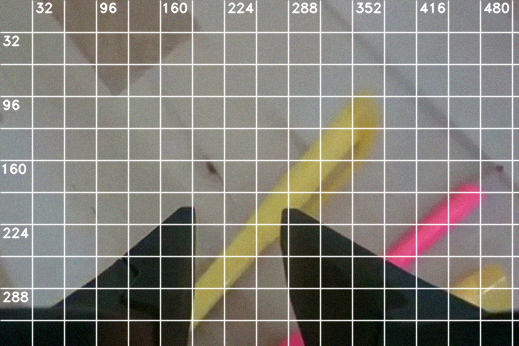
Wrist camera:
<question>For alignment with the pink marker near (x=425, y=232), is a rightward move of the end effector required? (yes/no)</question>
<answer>Yes</answer>
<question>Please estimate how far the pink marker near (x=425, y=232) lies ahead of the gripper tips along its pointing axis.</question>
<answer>Close to 2.5 centimeters.</answer>
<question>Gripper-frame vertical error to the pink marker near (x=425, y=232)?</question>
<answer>1.8 centimeters down in the tool frame.</answer>
